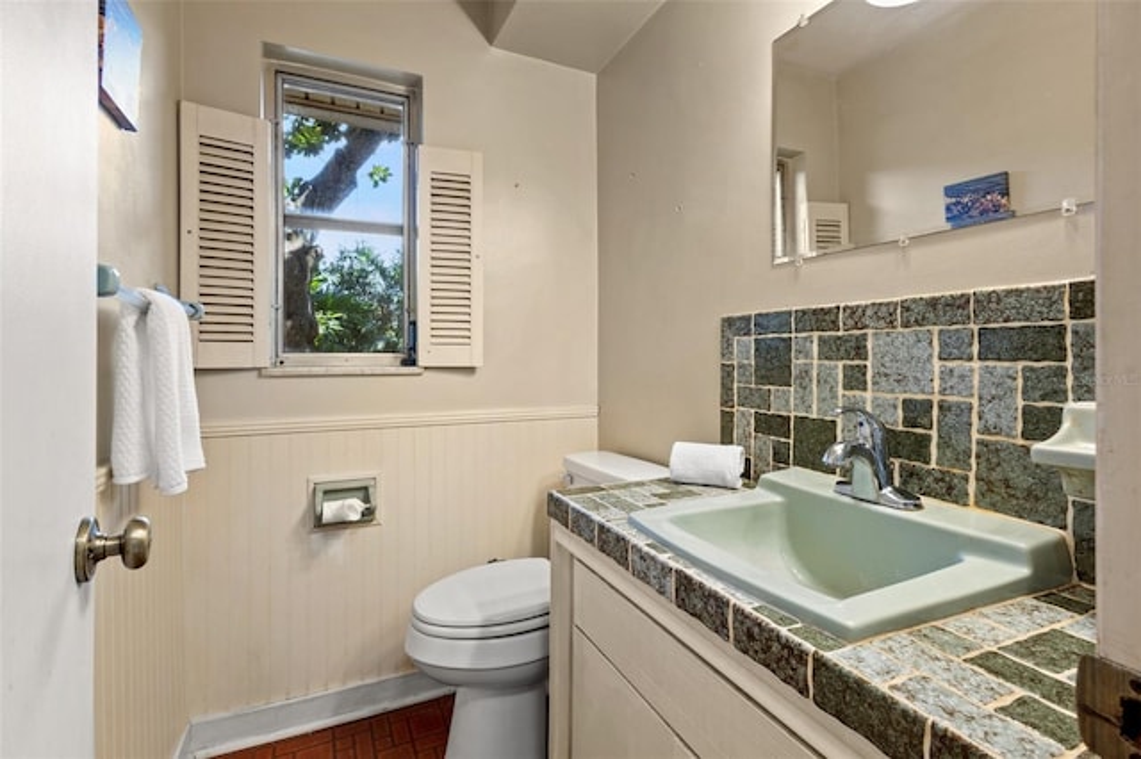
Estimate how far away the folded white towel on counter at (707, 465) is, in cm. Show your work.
Opposite edges: (669, 459), (744, 468)
Actual size ~ 17.9 cm
Apparent size = sqrt((744 - 669)**2 + (468 - 459)**2) = 76 px
Focal length ~ 540 px
Distance = focal length * actual size / apparent size = 540 * 17.9 / 76 = 127.2 cm
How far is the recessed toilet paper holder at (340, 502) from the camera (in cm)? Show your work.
Opposite edges: (312, 502), (377, 502)
Actual size ~ 20.5 cm
Apparent size = 377 - 312 = 65 px
Distance = focal length * actual size / apparent size = 540 * 20.5 / 65 = 170.3 cm
